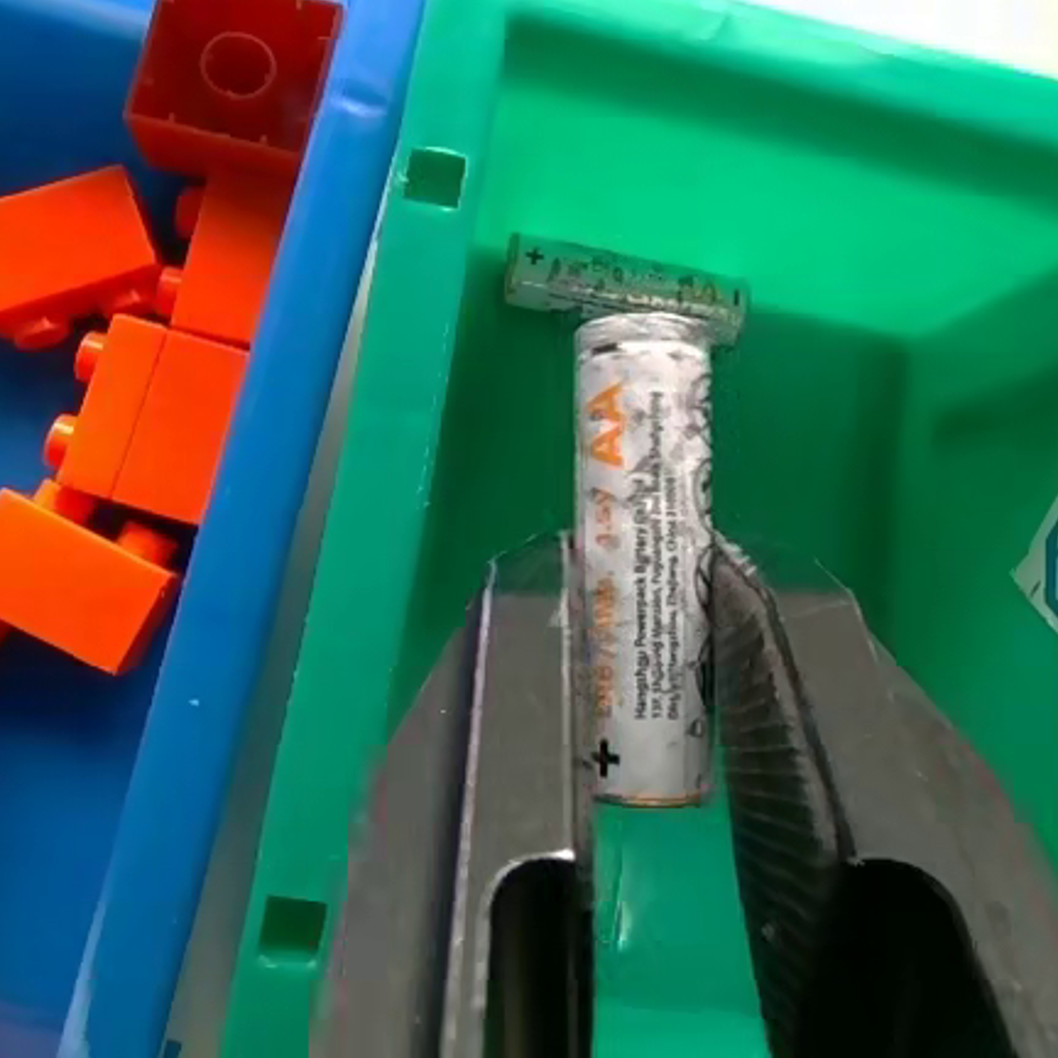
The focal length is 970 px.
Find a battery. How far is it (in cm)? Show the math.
Position in the image: (645, 366)
Edges: (644, 314), (644, 804)
Size in the image = 804 - 314 = 490 px
Real size ≈ 5.1 cm
Depth = focal length * real size / size in the image = 970 * 5.1 / 490 = 10.1 cm
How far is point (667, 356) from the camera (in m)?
0.104
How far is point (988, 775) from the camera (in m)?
0.065
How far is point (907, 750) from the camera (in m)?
0.064
